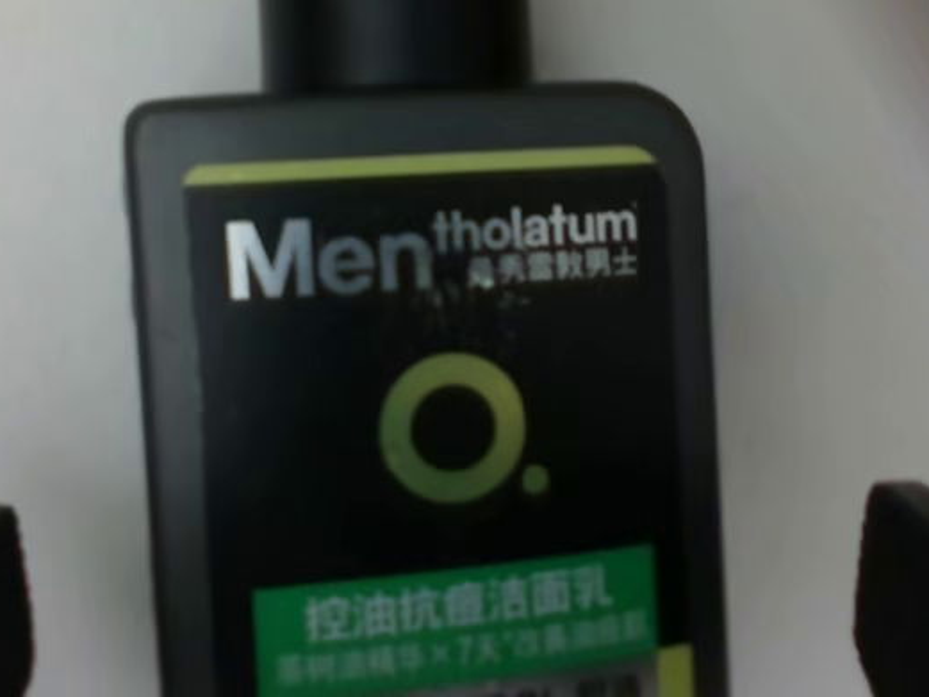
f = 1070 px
From the jaws, how far left or right is the bottle near (421, 300)?
0.3 centimetres left to line up with the bottle near (421, 300).
camera to the bottle near (421, 300) distance pls
Approximately 11.0 centimetres.
The bottle near (421, 300) - up or down from the tool axis in the wrist image?
I'd say up.
